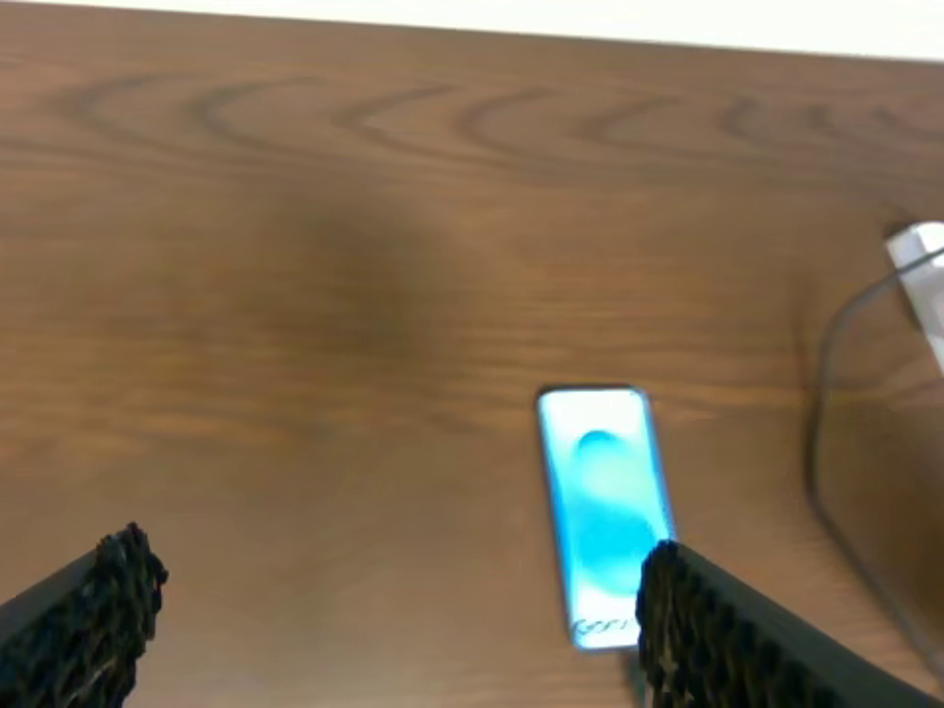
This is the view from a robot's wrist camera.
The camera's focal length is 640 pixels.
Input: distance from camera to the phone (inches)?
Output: 15.7 inches
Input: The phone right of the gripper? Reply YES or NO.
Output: YES
